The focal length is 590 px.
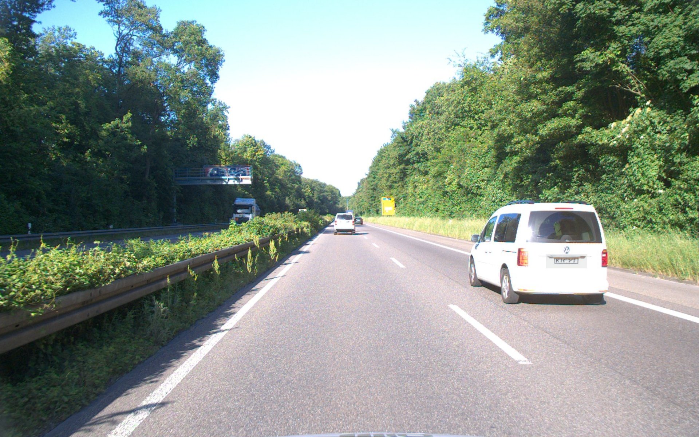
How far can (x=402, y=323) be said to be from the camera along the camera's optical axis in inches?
334

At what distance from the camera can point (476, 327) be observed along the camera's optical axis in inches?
318

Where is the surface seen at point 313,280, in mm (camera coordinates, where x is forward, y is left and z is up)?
(14015, 996, -1485)

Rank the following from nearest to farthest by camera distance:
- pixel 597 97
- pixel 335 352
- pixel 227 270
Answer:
1. pixel 335 352
2. pixel 227 270
3. pixel 597 97

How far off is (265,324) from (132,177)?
56037 mm

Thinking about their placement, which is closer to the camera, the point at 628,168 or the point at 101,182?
the point at 628,168

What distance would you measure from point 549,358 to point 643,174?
762 inches

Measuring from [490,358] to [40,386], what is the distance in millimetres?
4321

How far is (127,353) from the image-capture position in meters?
6.16

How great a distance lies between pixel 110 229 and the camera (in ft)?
156

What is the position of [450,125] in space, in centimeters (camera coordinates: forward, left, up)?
(6995, -1129, 1011)

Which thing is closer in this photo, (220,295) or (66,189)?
(220,295)

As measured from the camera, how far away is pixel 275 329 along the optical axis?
7.99 metres

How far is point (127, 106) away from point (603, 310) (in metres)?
58.3

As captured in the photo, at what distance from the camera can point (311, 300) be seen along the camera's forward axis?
34.7ft

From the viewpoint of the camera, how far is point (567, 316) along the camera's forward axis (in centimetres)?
925

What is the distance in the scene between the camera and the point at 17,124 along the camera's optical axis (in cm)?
3544

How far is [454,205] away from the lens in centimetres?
6164

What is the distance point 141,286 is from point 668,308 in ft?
28.1

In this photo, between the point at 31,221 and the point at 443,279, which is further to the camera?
the point at 31,221

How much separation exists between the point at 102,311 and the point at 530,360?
462cm

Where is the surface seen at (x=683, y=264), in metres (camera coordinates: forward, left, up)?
(15.02, -8.39, -1.22)

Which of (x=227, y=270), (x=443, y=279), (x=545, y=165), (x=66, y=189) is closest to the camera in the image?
(x=227, y=270)
